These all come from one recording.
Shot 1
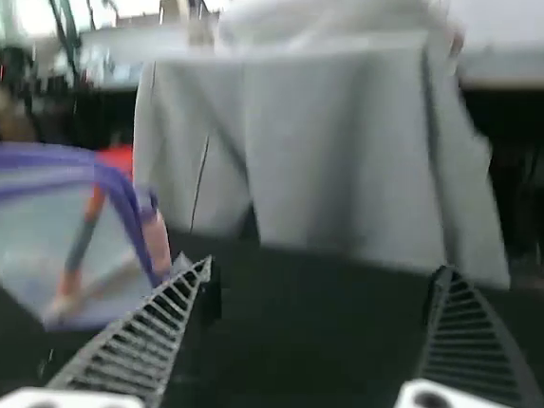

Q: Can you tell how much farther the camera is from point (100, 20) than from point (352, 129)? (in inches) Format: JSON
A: {"value_in": 69}
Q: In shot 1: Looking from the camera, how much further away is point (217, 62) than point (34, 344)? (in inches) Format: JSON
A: {"value_in": 7}
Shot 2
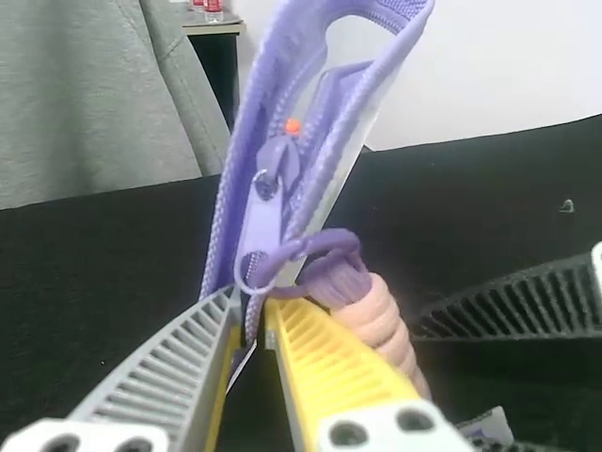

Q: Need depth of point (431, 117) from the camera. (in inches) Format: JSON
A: {"value_in": 43}
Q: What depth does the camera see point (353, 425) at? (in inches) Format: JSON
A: {"value_in": 3}
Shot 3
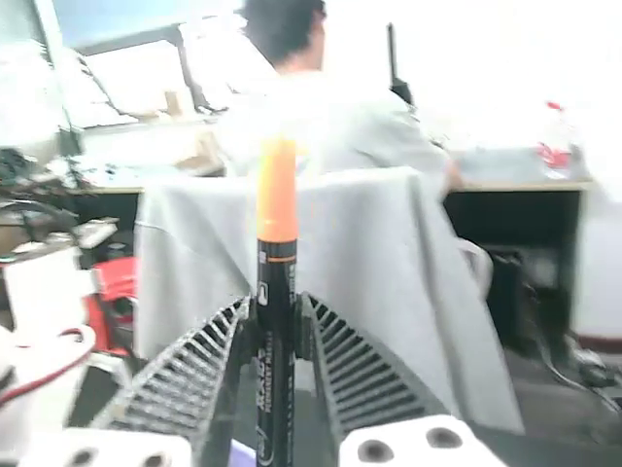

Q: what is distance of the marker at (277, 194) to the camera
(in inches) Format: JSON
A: {"value_in": 5}
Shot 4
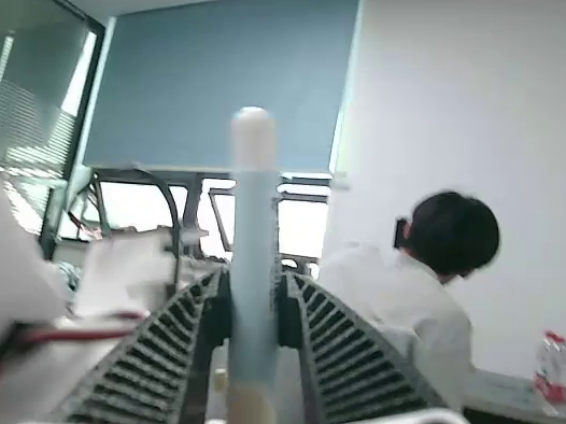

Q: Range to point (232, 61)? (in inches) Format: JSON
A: {"value_in": 92}
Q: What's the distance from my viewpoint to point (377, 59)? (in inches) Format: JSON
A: {"value_in": 78}
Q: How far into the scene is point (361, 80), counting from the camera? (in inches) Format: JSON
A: {"value_in": 79}
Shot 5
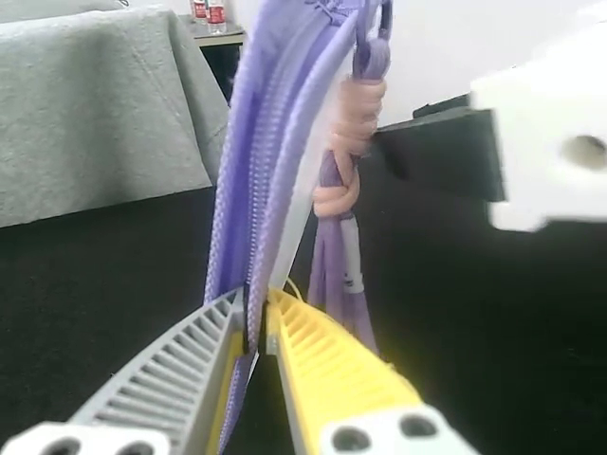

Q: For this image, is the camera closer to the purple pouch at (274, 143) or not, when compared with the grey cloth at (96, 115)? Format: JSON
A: {"value": true}
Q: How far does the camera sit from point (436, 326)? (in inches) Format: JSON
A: {"value_in": 11}
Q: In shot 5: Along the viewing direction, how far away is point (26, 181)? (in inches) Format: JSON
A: {"value_in": 17}
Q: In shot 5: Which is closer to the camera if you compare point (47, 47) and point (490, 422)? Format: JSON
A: {"value": "point (490, 422)"}
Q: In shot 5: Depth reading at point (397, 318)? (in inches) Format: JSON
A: {"value_in": 12}
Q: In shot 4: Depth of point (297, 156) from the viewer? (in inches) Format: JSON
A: {"value_in": 82}
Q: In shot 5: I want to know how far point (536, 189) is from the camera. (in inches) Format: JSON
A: {"value_in": 4}
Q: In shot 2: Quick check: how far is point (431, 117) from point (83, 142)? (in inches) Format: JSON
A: {"value_in": 35}
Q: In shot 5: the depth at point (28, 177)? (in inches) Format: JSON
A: {"value_in": 17}
